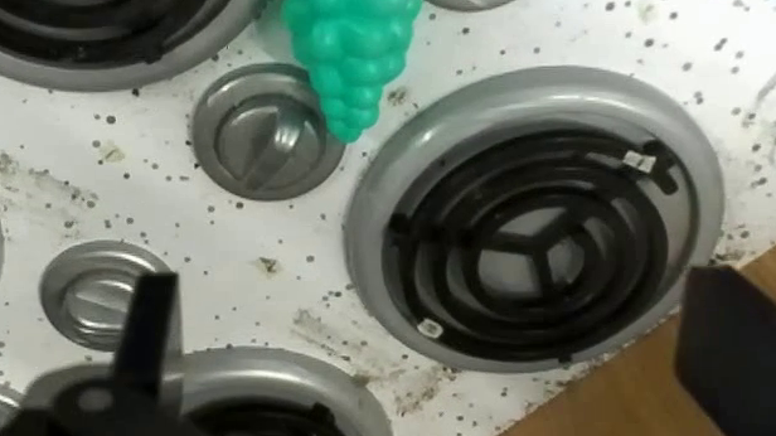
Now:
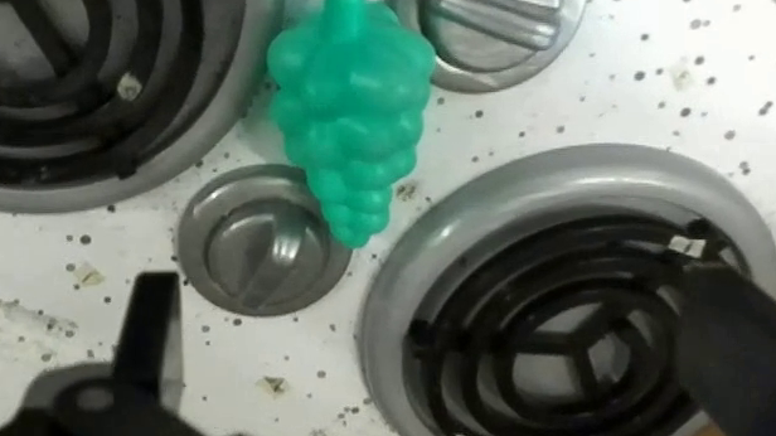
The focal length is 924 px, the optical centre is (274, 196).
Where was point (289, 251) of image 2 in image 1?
[288, 139]
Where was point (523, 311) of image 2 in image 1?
[491, 211]
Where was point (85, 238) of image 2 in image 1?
[110, 118]
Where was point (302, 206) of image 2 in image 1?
[304, 102]
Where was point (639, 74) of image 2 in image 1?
[609, 5]
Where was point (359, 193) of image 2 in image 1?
[353, 89]
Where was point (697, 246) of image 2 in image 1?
[648, 162]
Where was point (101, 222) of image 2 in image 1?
[126, 104]
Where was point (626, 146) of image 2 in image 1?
[594, 70]
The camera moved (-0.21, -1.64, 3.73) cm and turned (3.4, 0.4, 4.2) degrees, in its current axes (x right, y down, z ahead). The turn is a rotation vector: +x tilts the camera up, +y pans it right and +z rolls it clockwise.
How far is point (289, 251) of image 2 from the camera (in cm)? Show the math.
Same point in image 1: (288, 139)
Lens distortion: small
Corrected for the turn = (288, 139) rotated by (-3.4, -0.4, -4.2) degrees = (279, 193)
Parallax in y = 193 - 251 = -58 px
Pixels from centre = 193 - 196 = -3 px
Depth = (focal length * move down - pixels from centre * move ahead) / parallax = (924 * (-1.64) - (-3) * 3.73) / (-58) = (-1515.36 - (-11.19)) / (-58) = -1504.17 / (-58) = 25.9 cm
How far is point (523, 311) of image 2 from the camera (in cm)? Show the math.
Same point in image 1: (491, 211)
Lens distortion: small
Corrected for the turn = (491, 211) rotated by (-3.4, -0.4, -4.2) degrees = (487, 250)
Parallax in y = 250 - 311 = -61 px
Pixels from centre = 250 - 196 = 54 px
Depth = (focal length * move down - pixels from centre * move ahead) / parallax = (924 * (-1.64) - 54 * 3.73) / (-61) = (-1515.36 - 201.42) / (-61) = -1716.78 / (-61) = 28.1 cm
